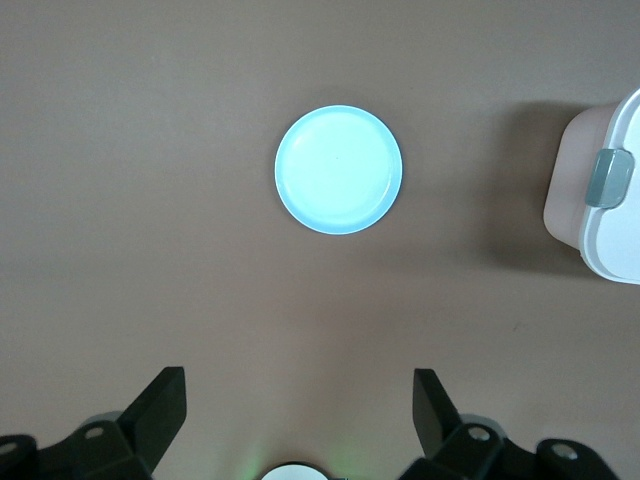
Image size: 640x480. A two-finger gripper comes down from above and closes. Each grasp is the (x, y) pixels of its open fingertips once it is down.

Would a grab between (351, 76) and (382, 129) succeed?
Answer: No

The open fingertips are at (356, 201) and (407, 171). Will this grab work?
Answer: No

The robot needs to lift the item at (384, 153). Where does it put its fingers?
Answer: [[300, 114], [334, 163]]

